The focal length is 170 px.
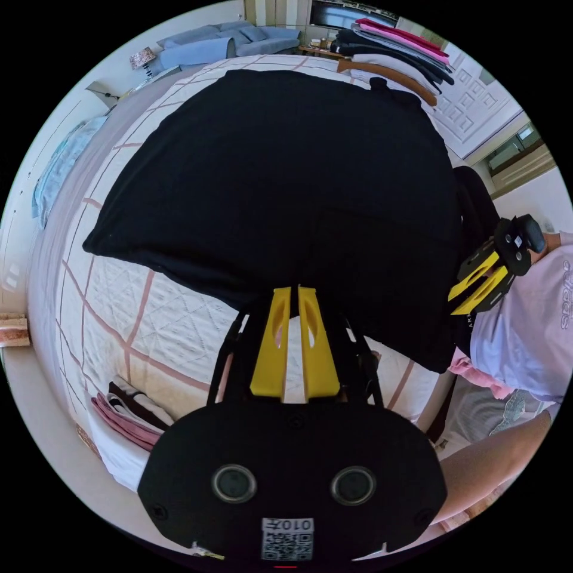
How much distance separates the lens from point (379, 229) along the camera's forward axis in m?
0.197

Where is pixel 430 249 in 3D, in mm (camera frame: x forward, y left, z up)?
(197, -219, 65)

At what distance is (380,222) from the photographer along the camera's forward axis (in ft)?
0.651

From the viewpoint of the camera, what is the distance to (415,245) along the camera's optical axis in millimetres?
197

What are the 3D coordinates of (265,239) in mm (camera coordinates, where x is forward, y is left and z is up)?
(196, 28, 64)

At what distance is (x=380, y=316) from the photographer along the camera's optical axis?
0.193 meters

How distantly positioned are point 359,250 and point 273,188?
14.1 cm

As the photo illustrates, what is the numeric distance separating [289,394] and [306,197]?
258mm

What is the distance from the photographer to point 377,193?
0.656 feet

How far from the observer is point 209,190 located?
19.9 cm

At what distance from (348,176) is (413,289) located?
18.6 cm

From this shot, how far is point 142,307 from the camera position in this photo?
0.192 metres

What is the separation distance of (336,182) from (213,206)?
0.577ft

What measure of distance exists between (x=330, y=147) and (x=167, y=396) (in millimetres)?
469

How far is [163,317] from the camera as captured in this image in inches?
7.58

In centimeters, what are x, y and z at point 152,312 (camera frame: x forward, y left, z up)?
(19.2, 19.6, -2.9)

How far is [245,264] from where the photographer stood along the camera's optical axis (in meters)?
0.193

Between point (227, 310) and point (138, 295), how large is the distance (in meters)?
0.155
